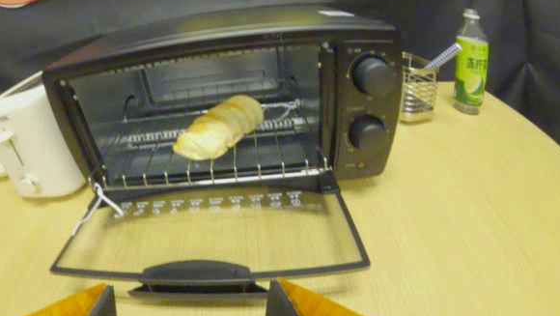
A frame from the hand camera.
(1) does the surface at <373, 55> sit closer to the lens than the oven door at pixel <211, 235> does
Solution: yep
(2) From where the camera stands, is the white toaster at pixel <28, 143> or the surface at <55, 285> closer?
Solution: the surface at <55, 285>
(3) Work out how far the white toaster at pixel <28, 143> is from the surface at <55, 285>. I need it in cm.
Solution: 19.6 centimeters
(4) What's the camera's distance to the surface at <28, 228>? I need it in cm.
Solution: 30.0 centimeters
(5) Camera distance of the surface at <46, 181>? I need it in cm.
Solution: 32.0 centimeters
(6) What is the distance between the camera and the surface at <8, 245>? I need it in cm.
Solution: 26.9 centimeters
